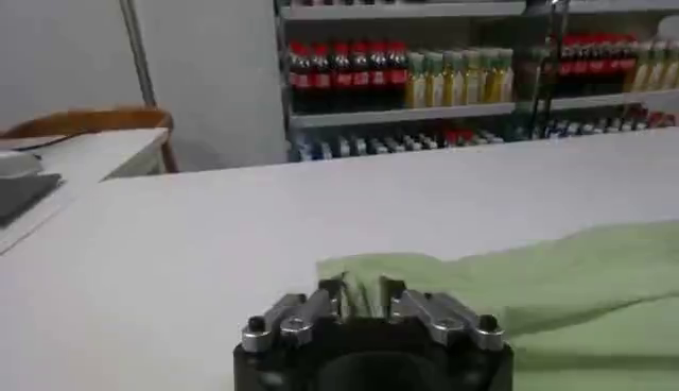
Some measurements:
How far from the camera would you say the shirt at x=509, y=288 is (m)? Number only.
0.280
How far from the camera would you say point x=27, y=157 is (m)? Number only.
0.598
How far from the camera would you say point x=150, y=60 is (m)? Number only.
1.633
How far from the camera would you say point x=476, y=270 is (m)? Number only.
0.304
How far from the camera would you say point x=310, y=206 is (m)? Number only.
0.432
